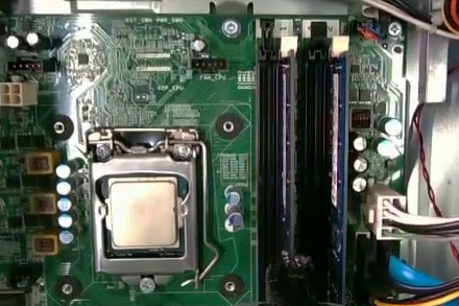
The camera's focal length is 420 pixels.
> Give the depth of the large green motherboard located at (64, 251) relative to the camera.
Roughly 18.9 centimetres.
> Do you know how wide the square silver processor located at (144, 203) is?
3.0 centimetres, roughly.
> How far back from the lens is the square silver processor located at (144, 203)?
Maybe 18.3 centimetres.
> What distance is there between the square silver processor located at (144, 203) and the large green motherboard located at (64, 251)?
Just about 4.6 centimetres.
